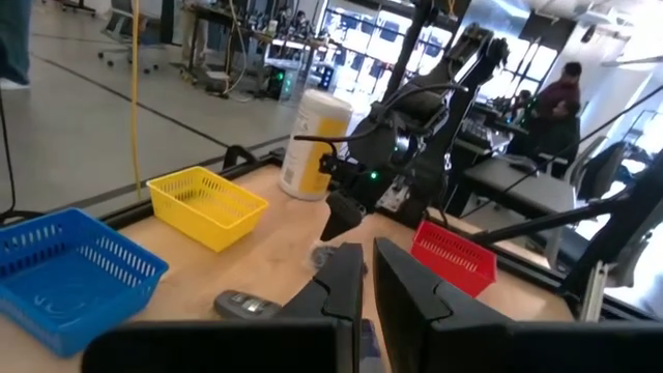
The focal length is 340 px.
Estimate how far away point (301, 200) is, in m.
0.719
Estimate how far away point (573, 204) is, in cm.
115.9
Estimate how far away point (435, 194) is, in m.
0.729
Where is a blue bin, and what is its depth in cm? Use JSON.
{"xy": [79, 275], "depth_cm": 37.8}
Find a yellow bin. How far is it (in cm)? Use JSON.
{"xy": [210, 222], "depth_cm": 46.1}
